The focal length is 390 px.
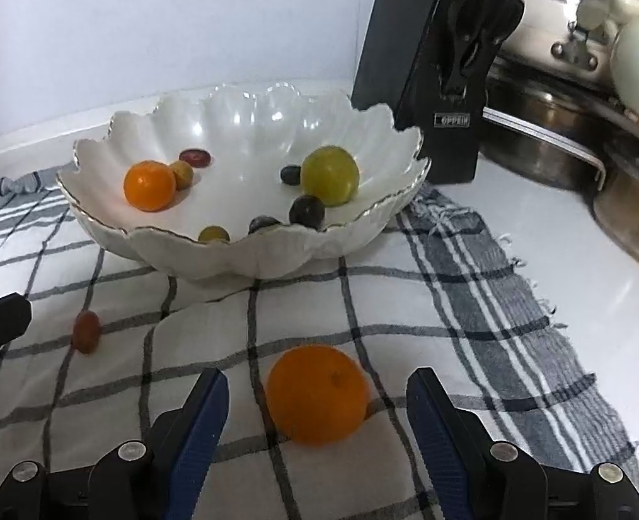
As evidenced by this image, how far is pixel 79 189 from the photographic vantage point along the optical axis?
236mm

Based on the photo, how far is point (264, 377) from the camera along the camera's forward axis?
193 mm

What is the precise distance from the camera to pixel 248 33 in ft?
1.277

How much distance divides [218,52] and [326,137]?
174mm

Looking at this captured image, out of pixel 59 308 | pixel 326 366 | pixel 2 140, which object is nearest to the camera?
pixel 326 366

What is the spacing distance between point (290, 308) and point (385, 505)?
0.127 metres

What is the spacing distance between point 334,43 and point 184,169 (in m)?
0.256

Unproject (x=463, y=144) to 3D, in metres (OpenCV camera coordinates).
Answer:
(0.140, -0.113, 0.349)

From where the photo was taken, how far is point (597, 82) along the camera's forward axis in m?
0.308

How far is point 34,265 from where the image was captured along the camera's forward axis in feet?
0.824

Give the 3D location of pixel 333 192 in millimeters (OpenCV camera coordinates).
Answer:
(10, -52, 295)

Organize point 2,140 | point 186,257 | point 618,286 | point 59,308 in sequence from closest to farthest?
point 186,257 < point 59,308 < point 618,286 < point 2,140

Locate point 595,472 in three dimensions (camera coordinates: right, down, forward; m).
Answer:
(0.061, 0.046, 0.059)

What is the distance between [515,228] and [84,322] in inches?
13.59

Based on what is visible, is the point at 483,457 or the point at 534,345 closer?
the point at 483,457

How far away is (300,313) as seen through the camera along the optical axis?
0.751 ft

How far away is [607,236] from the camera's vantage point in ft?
1.058

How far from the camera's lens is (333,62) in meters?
0.443

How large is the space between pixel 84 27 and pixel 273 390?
1.392 feet

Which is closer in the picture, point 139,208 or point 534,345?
point 534,345

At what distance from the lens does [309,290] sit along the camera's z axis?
244 mm

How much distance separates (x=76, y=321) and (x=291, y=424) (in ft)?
0.483

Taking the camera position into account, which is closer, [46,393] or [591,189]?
[46,393]
